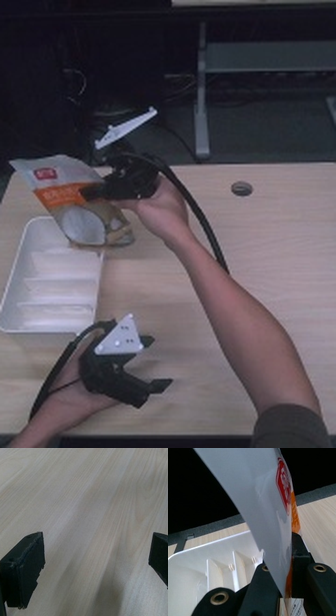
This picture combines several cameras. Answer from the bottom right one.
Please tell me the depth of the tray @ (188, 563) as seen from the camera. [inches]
11.9
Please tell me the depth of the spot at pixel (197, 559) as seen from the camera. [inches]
11.8
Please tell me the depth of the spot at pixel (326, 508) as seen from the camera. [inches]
15.6
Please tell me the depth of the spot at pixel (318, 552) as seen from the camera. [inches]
12.5
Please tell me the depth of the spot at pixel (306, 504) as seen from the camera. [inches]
16.7
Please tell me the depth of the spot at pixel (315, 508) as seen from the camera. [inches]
16.0
